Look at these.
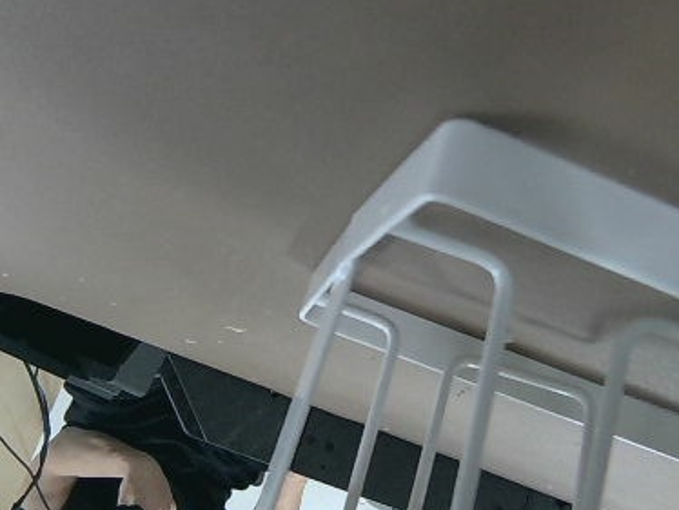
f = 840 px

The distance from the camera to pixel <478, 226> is 16.4 cm.
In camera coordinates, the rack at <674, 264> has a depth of 13.4 cm.
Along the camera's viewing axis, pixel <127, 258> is 32.1 cm out.
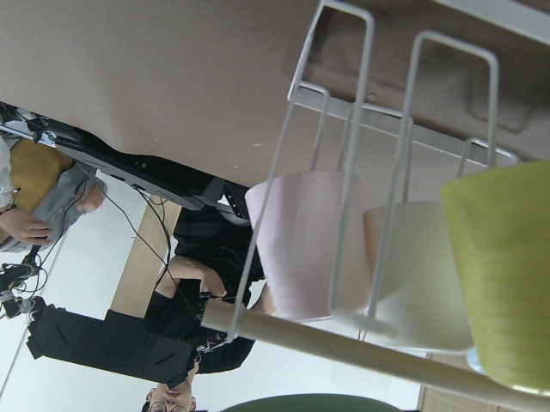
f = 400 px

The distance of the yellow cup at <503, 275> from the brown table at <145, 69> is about 30.6 cm.
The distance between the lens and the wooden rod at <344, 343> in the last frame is 19.2 cm.
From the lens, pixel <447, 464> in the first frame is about 60.9 cm away.
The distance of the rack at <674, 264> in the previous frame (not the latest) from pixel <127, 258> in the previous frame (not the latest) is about 23.0 cm.
